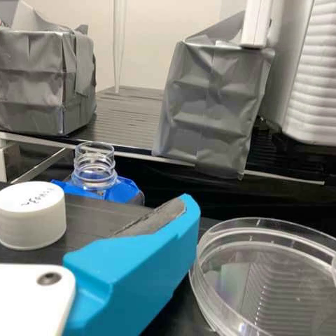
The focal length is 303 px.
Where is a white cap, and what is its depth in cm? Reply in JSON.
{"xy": [29, 215], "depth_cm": 15.9}
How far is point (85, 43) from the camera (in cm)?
37.9
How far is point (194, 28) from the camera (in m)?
0.83
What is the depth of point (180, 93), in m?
0.28
